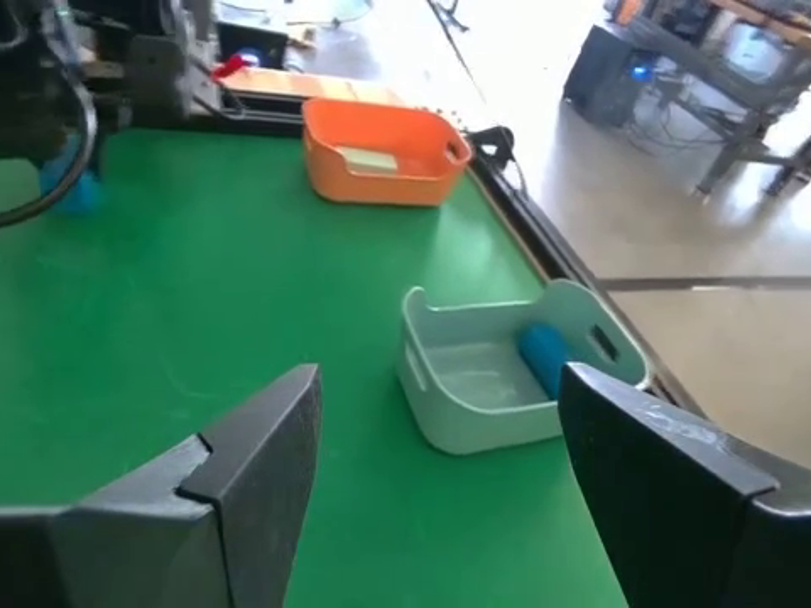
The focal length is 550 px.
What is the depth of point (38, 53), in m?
0.309
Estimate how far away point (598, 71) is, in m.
3.255
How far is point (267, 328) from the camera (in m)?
0.376
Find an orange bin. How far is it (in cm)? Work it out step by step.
Location: (402, 135)
Edges: (306, 148), (469, 157)
Span in the image = √((469 − 306)² + (157 − 148)²) = 163 px
Real span ≈ 15.9 cm
Depth = focal length × real span / span in the image = 550 × 15.9 / 163 = 53.7 cm
